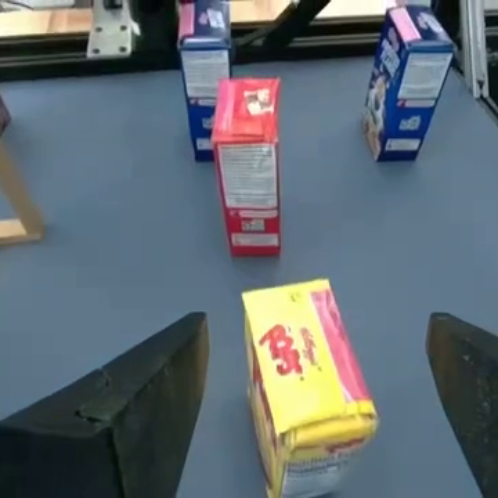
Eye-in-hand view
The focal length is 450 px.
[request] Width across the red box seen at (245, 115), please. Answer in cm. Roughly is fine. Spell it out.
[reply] four centimetres
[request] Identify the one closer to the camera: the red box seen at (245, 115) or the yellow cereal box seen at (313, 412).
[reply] the yellow cereal box
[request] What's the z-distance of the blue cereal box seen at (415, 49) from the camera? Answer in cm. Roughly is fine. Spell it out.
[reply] thirty-six centimetres
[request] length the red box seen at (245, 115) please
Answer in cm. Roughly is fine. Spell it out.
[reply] thirteen centimetres
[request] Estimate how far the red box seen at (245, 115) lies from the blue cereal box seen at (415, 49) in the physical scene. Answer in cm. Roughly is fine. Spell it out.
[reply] seventeen centimetres
